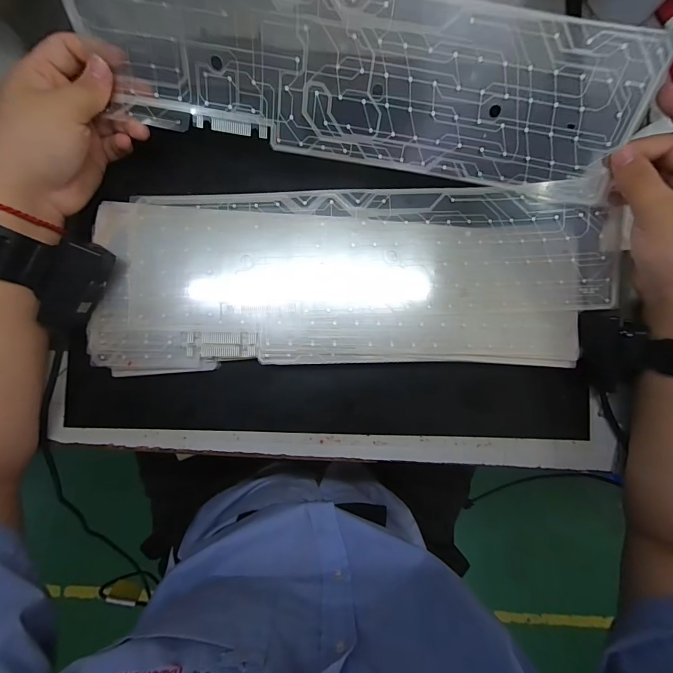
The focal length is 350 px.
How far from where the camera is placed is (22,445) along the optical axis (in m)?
0.28

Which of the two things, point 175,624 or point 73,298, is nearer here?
point 175,624

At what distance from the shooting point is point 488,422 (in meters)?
0.33

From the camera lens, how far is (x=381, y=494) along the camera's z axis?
501 millimetres

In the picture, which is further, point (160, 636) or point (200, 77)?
point (200, 77)

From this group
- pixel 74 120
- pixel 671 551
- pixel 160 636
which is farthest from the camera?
pixel 671 551

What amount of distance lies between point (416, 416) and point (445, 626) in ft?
0.51

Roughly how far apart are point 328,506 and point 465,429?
16.8 centimetres

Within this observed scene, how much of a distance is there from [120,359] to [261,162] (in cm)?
22.6

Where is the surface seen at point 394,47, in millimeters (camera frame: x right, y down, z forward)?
(42, -212, 256)

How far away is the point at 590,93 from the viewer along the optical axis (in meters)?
0.26

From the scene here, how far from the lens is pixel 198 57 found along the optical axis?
0.27 m

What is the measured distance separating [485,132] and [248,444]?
1.088ft

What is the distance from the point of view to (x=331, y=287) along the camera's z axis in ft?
0.97

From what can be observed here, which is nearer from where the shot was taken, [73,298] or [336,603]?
[73,298]

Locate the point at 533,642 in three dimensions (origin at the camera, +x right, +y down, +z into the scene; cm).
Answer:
(20.6, 32.0, 36.5)

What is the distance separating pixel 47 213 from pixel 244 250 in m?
0.15

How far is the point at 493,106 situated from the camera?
0.27m

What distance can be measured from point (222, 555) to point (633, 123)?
1.720ft

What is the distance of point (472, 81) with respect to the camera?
0.873 ft

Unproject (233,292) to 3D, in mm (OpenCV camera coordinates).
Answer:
(-87, -37, 296)

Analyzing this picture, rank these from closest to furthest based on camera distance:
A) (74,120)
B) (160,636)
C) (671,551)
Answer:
(160,636) < (74,120) < (671,551)

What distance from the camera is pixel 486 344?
305mm
